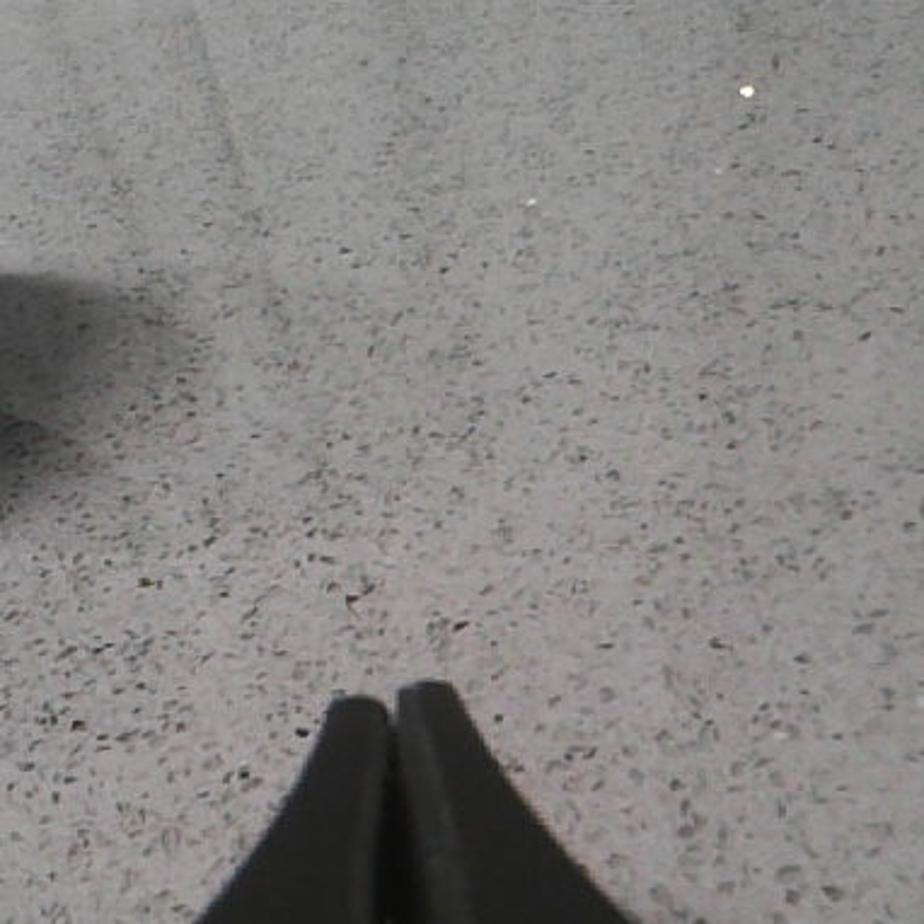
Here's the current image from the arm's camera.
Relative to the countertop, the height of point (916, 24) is 0cm.
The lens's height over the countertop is 17cm.
